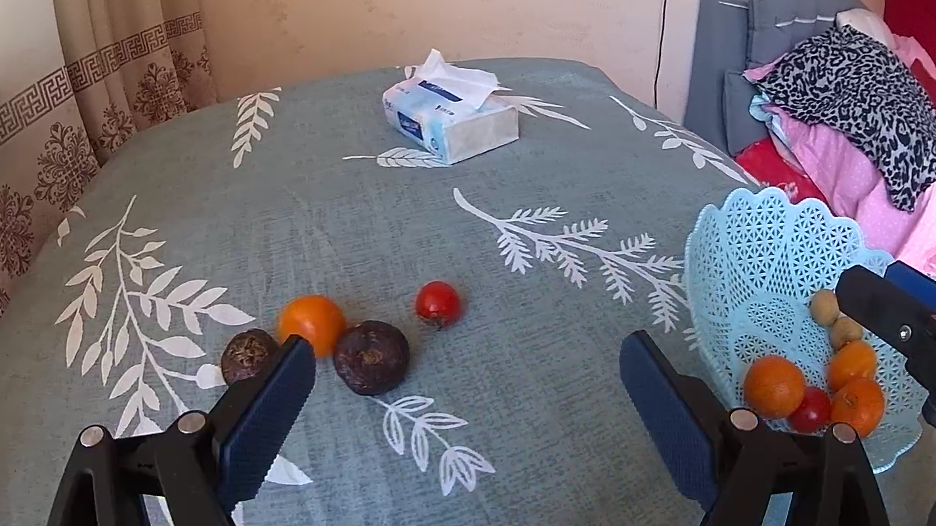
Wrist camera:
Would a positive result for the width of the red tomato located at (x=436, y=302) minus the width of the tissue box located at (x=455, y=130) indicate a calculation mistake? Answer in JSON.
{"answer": "yes"}
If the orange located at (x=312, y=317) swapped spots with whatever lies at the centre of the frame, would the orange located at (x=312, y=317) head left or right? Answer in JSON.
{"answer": "right"}
